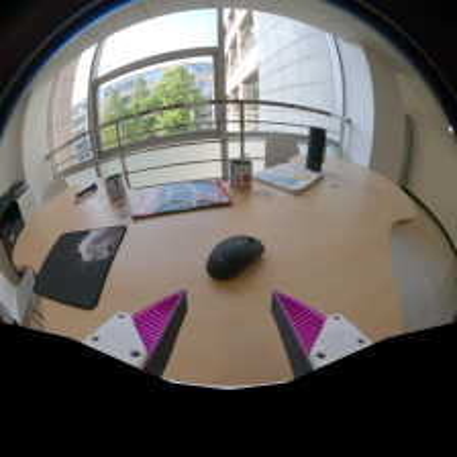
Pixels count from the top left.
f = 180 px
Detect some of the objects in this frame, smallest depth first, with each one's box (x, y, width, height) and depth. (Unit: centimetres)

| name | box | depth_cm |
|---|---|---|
| black computer mouse | [206, 235, 59, 45] | 27.5 |
| printed cup | [104, 173, 27, 43] | 50.6 |
| printed cup | [229, 159, 24, 29] | 51.7 |
| open booklet | [253, 163, 71, 31] | 60.7 |
| black cylindrical speaker | [306, 126, 20, 45] | 64.9 |
| white chair | [265, 133, 35, 34] | 138.5 |

